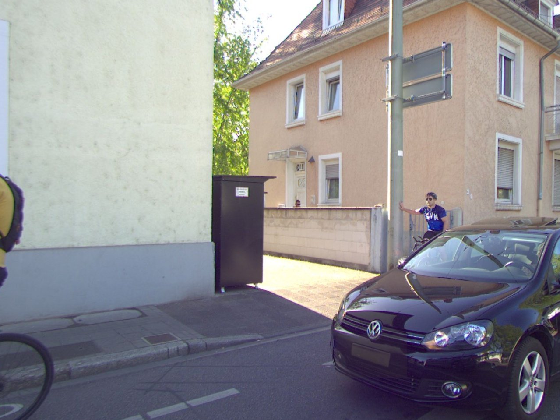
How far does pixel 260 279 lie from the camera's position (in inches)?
343

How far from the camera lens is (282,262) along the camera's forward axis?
443 inches

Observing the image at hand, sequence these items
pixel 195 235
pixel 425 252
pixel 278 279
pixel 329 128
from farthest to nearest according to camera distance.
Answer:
pixel 329 128, pixel 278 279, pixel 195 235, pixel 425 252

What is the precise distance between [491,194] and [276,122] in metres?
9.98

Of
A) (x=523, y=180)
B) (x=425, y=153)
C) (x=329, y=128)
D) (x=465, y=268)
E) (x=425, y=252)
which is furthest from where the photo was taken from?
(x=329, y=128)

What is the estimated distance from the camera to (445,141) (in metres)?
12.2

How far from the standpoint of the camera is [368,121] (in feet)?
48.3

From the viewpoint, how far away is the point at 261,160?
2037 cm

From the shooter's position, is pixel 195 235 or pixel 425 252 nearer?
pixel 425 252

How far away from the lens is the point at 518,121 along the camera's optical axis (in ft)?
43.8

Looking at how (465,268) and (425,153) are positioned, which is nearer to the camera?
(465,268)

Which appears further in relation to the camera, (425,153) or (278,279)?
(425,153)

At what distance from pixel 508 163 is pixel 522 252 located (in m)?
9.07

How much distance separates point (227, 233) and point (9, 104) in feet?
11.3

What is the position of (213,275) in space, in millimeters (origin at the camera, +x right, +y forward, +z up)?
(-1083, 7322, -1047)

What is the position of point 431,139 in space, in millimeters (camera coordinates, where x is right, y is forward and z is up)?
(4514, 12616, 2034)

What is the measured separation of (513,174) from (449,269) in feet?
34.7

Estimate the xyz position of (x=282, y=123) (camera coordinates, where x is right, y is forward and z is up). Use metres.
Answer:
(0.11, 18.99, 3.60)

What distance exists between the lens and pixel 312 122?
17245mm

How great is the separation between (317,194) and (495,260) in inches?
477

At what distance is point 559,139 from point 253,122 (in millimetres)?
12948

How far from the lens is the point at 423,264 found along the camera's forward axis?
456 centimetres

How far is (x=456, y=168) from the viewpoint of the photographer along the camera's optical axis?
1195 centimetres
